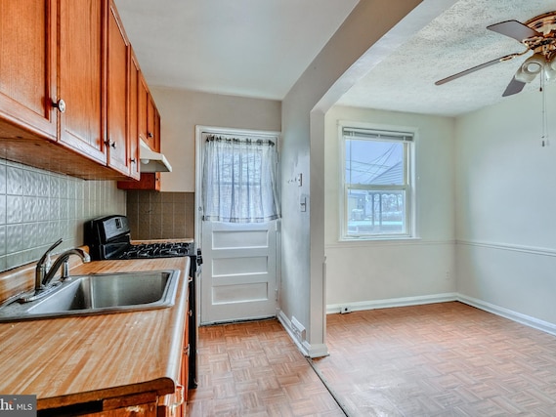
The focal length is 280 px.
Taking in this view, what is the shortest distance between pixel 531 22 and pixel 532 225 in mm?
2133

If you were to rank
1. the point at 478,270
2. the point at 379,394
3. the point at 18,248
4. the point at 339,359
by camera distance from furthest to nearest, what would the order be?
the point at 478,270, the point at 339,359, the point at 379,394, the point at 18,248

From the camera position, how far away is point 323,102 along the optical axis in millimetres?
2263

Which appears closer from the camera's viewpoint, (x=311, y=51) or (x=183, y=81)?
(x=311, y=51)

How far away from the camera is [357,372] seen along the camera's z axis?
2.16 m

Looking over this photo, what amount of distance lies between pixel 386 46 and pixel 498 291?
3265 millimetres

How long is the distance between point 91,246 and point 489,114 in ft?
14.3

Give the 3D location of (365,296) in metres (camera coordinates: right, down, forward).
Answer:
(1.10, 1.10, 3.51)

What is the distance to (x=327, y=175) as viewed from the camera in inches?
134

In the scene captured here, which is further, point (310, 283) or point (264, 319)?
point (264, 319)

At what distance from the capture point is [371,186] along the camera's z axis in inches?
141

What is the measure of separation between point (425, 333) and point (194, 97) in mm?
3418

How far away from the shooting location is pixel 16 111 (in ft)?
2.13

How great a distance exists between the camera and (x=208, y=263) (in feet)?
10.2

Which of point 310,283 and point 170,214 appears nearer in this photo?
point 310,283

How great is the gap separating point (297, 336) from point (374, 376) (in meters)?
0.75

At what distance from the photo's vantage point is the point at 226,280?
3.14 metres

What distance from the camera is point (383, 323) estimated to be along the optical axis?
307 cm

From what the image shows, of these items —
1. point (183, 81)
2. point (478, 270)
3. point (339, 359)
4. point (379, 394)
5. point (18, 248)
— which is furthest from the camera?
point (478, 270)

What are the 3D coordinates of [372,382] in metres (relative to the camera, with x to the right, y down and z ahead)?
(0.69, 1.26, 2.04)

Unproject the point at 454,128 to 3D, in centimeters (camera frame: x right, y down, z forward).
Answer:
(243, -110, 384)

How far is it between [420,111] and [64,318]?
4029 millimetres

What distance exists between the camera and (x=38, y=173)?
1.37 metres
